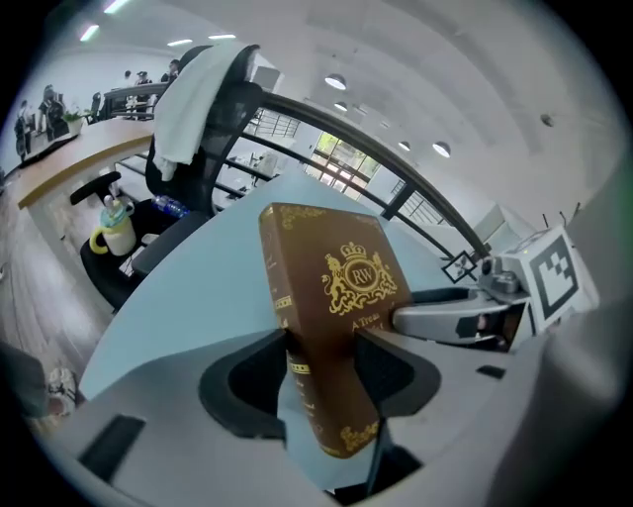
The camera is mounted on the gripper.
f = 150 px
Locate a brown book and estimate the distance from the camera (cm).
(332, 297), 11.3 centimeters

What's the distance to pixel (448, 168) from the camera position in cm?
approx. 357.8 centimeters

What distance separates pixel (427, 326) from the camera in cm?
approx. 10.4 centimeters

